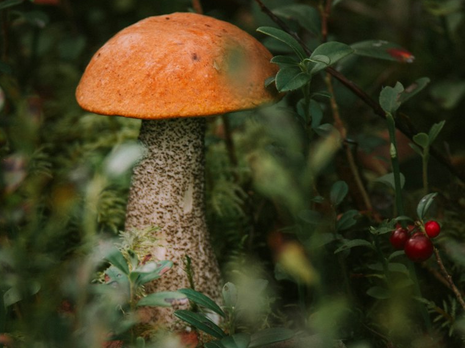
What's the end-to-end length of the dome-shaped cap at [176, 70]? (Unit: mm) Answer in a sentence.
At its longest, the dome-shaped cap at [176, 70] measures roughly 60 mm.
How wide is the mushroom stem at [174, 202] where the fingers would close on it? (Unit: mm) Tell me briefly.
The mushroom stem at [174, 202] is roughly 28 mm across.
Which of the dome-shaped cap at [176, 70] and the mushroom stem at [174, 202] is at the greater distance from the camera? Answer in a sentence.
Ranking the dome-shaped cap at [176, 70] and the mushroom stem at [174, 202] by depth, the farther comes out as the mushroom stem.
